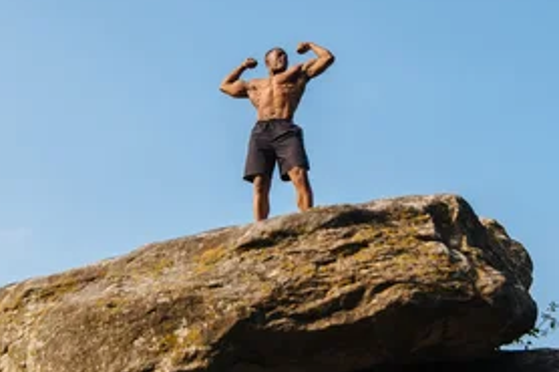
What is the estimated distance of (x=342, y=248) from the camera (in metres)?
11.5

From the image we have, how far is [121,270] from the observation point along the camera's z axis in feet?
39.9

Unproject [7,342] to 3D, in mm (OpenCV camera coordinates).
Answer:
(-3512, 2024, 11975)

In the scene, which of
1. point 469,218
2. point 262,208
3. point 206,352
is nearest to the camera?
point 206,352

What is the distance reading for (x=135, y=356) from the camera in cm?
1099

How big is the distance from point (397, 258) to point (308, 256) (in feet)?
3.56

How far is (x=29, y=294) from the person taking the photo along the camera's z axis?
12352mm

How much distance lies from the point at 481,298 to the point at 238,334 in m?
3.06

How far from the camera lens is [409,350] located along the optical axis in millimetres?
11731

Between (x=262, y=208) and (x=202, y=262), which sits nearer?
(x=202, y=262)

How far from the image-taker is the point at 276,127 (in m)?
15.6

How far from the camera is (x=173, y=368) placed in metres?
10.8

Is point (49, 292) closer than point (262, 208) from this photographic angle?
Yes

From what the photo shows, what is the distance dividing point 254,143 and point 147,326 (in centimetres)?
536

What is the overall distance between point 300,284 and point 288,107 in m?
5.40

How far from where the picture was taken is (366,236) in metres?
11.6

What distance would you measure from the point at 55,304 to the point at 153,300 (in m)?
1.53

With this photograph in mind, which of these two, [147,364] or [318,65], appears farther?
[318,65]

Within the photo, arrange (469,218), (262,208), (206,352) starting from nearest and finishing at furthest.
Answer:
(206,352), (469,218), (262,208)

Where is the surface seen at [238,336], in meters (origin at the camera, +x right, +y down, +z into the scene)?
(-0.48, 1.75, 10.78)

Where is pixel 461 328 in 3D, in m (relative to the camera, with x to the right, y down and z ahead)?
(2.30, 1.81, 11.73)

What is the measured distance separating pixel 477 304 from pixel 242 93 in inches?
261

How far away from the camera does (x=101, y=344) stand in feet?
36.7
